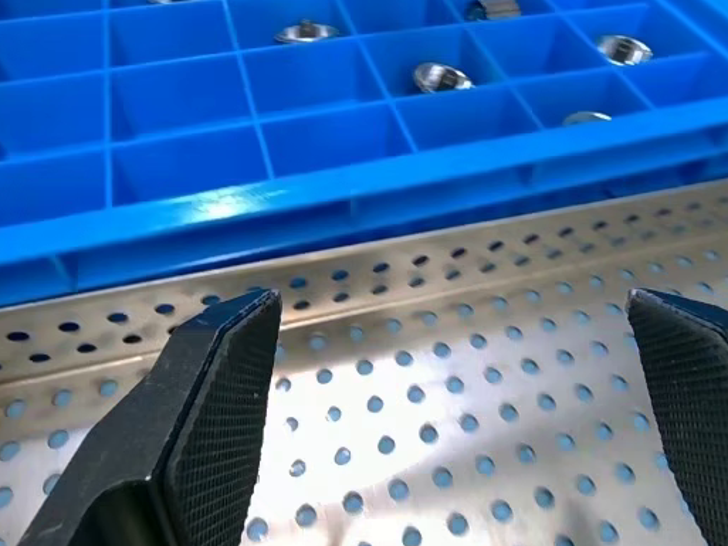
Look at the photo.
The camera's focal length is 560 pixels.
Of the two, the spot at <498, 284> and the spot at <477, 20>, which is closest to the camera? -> spot at <498, 284>
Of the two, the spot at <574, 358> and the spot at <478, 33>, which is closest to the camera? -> spot at <574, 358>
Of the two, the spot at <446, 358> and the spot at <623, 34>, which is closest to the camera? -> spot at <446, 358>
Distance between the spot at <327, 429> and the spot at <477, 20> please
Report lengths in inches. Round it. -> 9
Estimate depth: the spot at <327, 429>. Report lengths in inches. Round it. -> 8
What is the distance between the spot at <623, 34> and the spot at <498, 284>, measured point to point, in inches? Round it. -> 7
